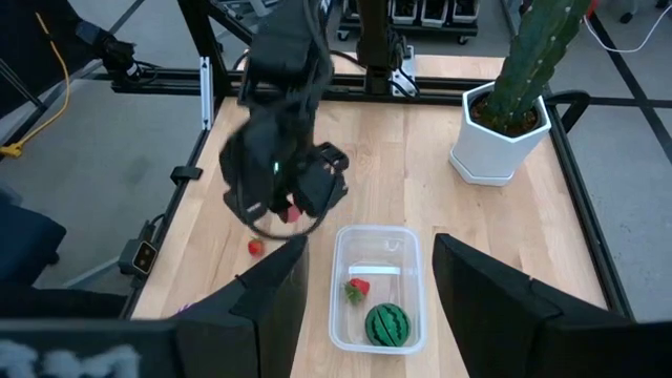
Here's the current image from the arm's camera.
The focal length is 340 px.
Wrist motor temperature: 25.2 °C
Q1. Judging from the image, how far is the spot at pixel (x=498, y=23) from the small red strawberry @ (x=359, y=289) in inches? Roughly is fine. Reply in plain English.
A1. That's roughly 102 in.

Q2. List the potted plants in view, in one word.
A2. Cactus

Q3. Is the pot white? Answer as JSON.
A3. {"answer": "yes"}

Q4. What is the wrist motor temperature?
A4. The wrist motor temperature is 25.2 °C.

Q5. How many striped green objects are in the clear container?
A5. There is one striped green object in the clear container.

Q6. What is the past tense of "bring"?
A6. The past tense of "bring" is "brought".

